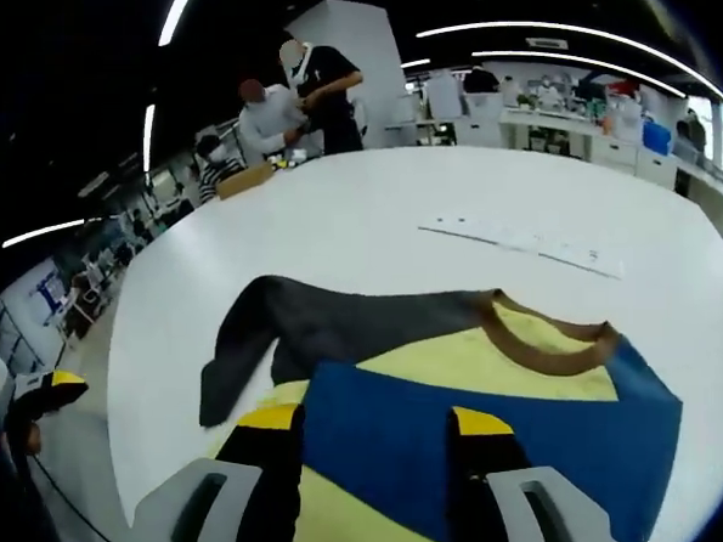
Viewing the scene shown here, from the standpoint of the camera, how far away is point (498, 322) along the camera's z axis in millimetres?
193

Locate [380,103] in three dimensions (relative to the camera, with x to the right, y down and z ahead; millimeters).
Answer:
(188, -1778, 2314)

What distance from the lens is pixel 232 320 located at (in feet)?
0.815

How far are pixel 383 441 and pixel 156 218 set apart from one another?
496.7 centimetres

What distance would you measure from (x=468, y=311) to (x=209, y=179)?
68.62 inches

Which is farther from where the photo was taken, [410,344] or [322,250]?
[322,250]

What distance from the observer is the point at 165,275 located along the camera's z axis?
1.843 feet

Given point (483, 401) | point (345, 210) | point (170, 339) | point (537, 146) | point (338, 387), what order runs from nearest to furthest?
1. point (483, 401)
2. point (338, 387)
3. point (170, 339)
4. point (345, 210)
5. point (537, 146)

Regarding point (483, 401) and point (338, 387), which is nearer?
point (483, 401)

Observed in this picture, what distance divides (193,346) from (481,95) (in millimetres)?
2377

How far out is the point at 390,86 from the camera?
235.6 cm

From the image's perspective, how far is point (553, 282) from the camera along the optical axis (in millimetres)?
217

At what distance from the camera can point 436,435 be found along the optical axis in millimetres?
135

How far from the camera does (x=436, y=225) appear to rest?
1.202ft

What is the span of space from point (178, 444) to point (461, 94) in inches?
98.88

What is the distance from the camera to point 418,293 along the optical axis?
25.9cm

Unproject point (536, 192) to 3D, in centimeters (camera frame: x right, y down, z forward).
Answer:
(32.8, -15.6, 39.1)

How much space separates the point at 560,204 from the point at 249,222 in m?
0.712

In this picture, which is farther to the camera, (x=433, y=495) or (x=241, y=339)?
(x=241, y=339)

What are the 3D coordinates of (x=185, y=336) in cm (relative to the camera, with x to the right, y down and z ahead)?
(-26.2, 9.0, 30.8)

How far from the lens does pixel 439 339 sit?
201 mm

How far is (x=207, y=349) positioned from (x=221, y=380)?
7.9cm

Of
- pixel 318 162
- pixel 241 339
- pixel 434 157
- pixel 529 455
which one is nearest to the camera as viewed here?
pixel 529 455
